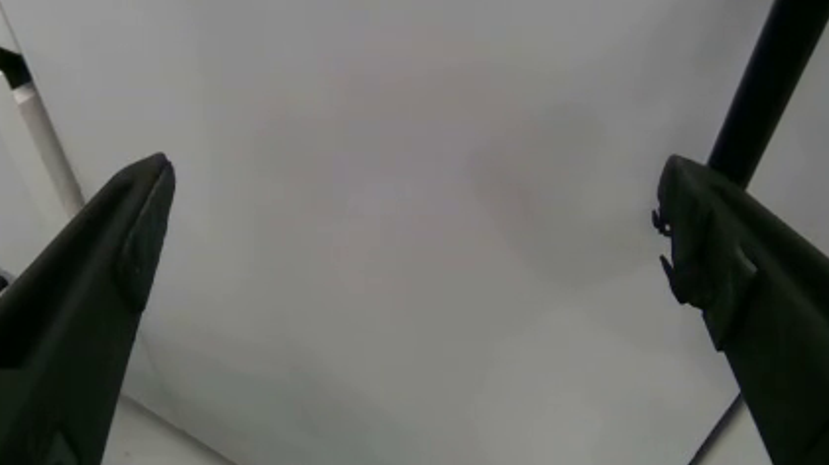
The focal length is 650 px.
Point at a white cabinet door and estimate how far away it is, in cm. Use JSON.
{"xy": [400, 132], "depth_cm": 23.3}
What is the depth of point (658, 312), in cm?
22.4
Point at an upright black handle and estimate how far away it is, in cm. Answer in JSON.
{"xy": [792, 34], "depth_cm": 14.7}
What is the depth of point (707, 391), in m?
0.24
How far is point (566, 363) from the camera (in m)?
0.27
